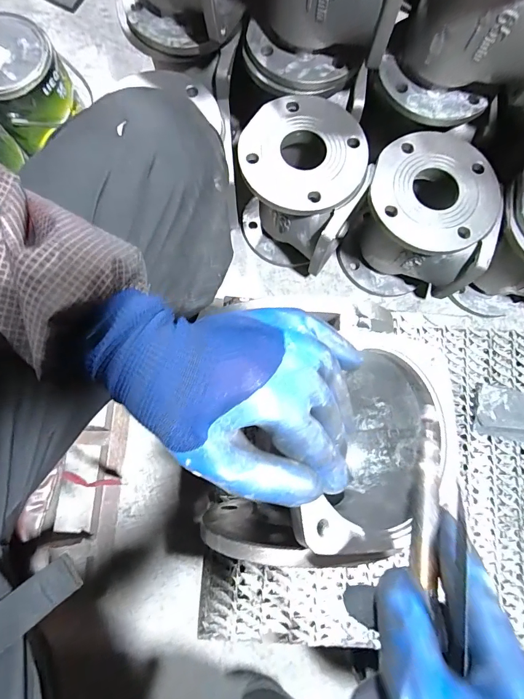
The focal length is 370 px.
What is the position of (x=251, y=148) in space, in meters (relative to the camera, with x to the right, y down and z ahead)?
(-0.015, -0.277, 0.505)

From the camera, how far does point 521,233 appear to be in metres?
0.491

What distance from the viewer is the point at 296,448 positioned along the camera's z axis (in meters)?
0.197

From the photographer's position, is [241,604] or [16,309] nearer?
[16,309]

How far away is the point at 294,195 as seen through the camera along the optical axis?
0.502m

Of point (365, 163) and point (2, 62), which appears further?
point (2, 62)

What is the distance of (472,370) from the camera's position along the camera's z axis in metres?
0.463

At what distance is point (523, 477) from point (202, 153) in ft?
1.632

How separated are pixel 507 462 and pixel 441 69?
0.499 m

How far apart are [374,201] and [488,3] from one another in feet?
0.717

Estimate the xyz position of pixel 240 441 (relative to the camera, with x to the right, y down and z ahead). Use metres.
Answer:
(-0.012, 0.051, 0.201)

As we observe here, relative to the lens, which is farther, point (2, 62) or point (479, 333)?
point (2, 62)

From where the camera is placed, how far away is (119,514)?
609 mm

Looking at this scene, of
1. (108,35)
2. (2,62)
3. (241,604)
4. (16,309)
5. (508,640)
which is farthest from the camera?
(108,35)

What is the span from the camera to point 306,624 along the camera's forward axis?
0.403 metres

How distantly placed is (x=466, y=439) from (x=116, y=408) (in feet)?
1.721

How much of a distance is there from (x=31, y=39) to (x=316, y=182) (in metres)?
0.510

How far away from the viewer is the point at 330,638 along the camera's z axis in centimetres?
40.1

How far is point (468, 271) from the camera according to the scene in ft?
1.722

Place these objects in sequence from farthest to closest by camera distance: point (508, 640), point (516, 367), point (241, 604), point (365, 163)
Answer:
1. point (365, 163)
2. point (516, 367)
3. point (241, 604)
4. point (508, 640)

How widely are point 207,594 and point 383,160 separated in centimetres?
59.2

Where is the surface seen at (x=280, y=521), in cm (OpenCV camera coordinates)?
(1.5, 14.2, 30.2)

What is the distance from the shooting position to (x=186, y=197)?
273mm
